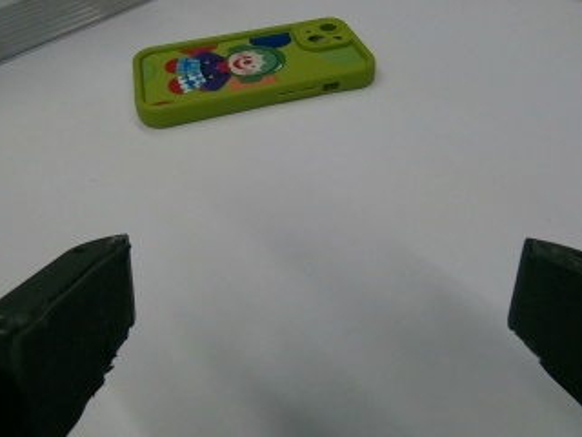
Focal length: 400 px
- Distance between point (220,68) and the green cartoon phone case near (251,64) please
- approx. 20 mm
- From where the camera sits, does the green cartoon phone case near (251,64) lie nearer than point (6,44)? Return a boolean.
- true
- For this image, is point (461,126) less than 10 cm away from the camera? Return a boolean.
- false
